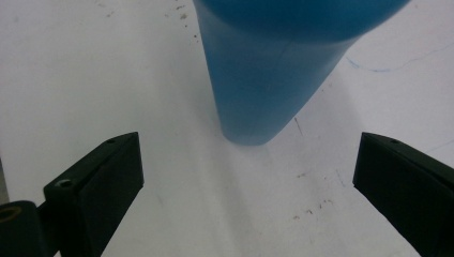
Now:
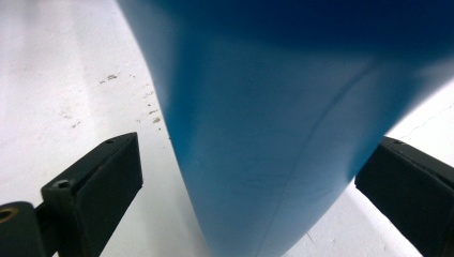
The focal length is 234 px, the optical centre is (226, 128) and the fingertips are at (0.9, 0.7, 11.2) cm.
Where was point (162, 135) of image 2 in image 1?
[188, 32]
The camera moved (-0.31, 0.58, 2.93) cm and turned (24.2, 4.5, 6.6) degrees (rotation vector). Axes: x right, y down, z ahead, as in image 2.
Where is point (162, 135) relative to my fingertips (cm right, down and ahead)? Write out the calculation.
Same point in image 1: (188, 32)
Lens distortion: small
Corrected for the turn = (188, 32) rotated by (-24.2, -4.5, -6.6) degrees = (167, 141)
Parallax in y = 141 - 135 = 6 px, too small to triangulate
Estimated depth: about 19.0 cm
Right of the camera = (x - centre x) * depth / focal length = (162 - 226) * 19.0 / 234 = -5.2 cm
Down from the camera = (y - centre y) * depth / focal length = (135 - 128) * 19.0 / 234 = 0.6 cm
Offset = (right, down, depth) - fingertips = (-5.2, 0.6, 19.0) - (0.9, 0.7, 11.2) = (-6.1, -0.1, 7.8) cm
Is that point where the fingertips would close? no
